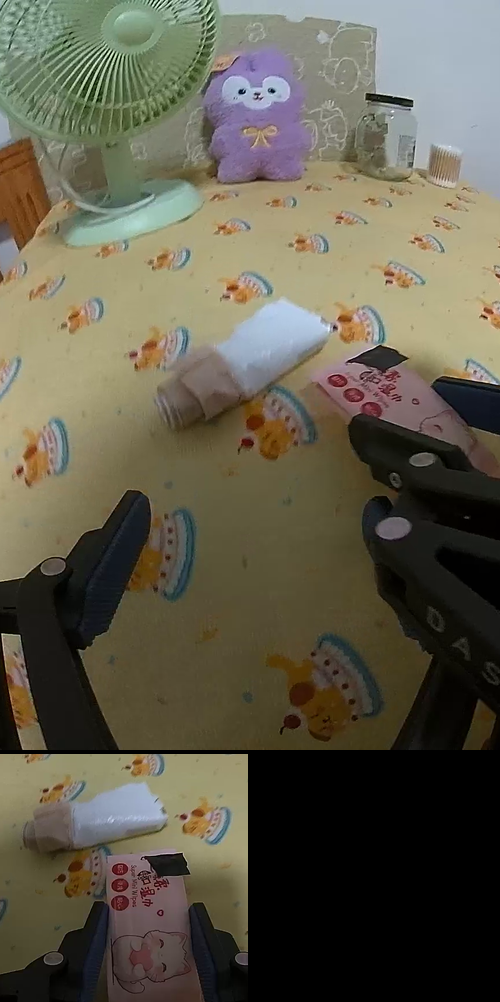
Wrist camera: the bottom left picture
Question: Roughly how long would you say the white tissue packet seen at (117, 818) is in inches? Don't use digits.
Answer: Four inches.

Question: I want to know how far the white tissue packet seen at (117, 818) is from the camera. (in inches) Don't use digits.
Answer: Six inches.

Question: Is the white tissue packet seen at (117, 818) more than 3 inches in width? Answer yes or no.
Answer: No.

